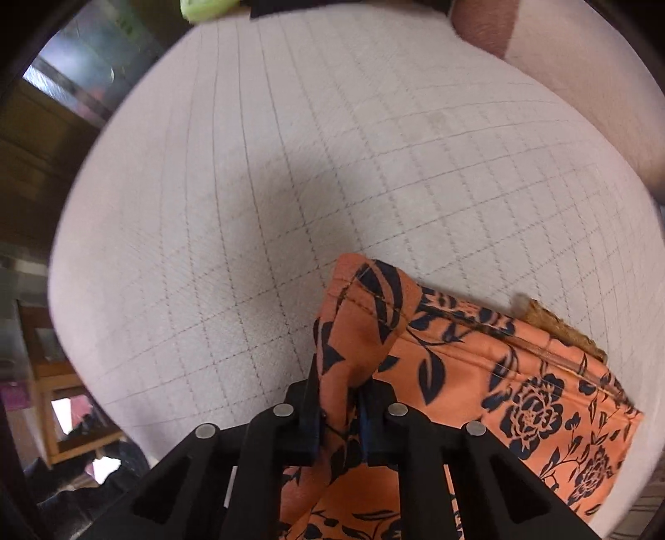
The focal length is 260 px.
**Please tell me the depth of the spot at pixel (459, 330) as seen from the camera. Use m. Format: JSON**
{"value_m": 0.150}

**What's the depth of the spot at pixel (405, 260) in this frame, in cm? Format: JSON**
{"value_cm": 18.7}

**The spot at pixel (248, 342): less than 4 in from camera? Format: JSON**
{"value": false}

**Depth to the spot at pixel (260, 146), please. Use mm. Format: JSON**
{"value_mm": 210}

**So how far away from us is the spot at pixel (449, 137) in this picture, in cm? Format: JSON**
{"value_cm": 19.3}

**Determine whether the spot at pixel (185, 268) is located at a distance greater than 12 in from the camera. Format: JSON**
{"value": false}

